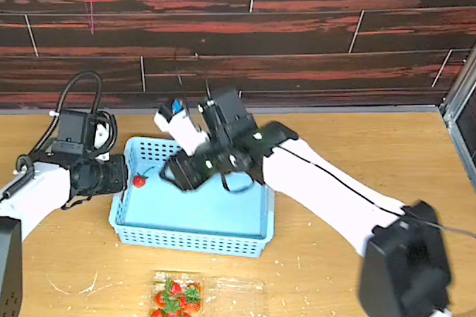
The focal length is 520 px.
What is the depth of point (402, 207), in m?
0.576
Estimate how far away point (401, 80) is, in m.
1.185
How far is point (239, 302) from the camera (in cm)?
93.1
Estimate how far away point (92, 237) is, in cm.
102.1
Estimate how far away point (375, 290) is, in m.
0.567
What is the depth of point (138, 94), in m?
1.211
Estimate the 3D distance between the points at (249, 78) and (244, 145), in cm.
51.4
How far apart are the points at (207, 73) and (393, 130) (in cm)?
45.0
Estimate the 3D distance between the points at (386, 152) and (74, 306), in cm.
73.8
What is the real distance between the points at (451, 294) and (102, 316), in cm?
56.5
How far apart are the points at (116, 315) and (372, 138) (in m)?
0.705
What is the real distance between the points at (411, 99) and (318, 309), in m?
0.612
